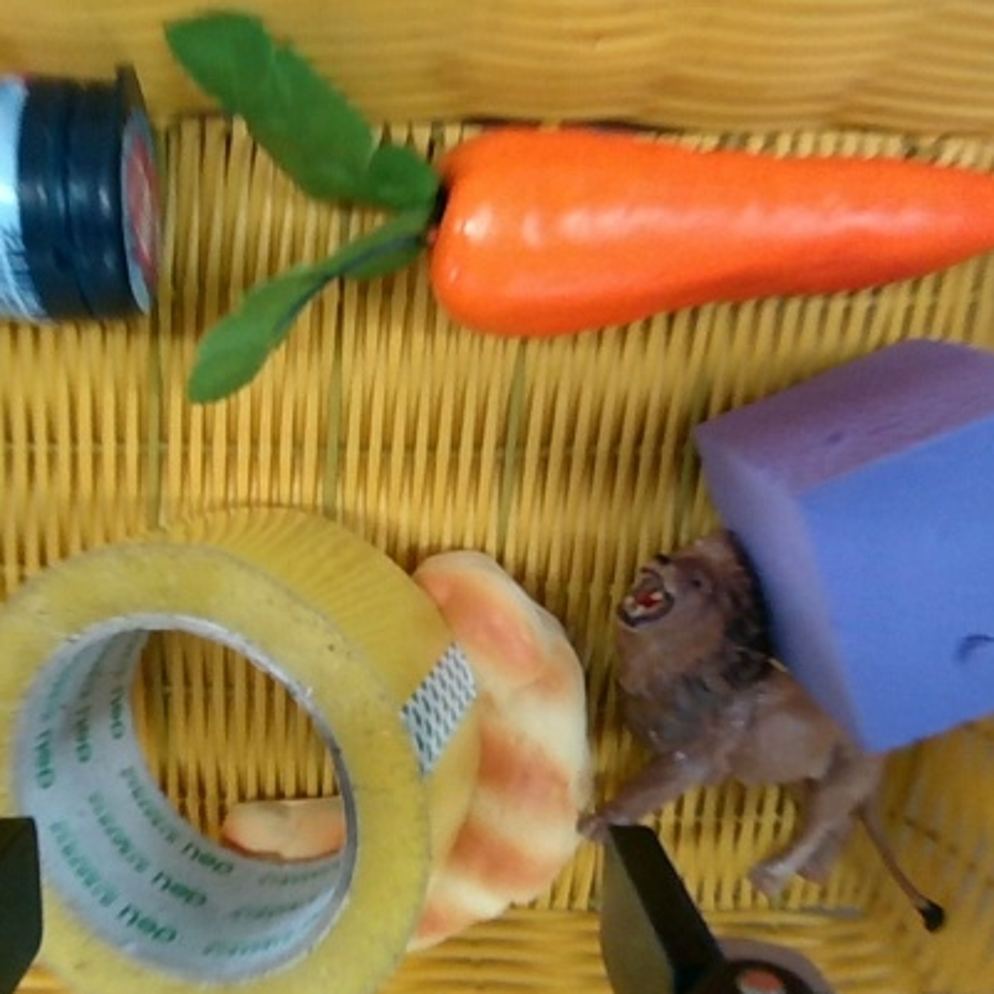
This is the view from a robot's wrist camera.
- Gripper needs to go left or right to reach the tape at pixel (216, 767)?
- I'm going with left.
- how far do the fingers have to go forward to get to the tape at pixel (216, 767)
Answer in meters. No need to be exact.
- Roughly 0.11 meters ahead of the tips.
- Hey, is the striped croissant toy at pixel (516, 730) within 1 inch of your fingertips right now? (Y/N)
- N.
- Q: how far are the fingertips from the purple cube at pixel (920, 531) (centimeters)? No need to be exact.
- approx 13 centimeters
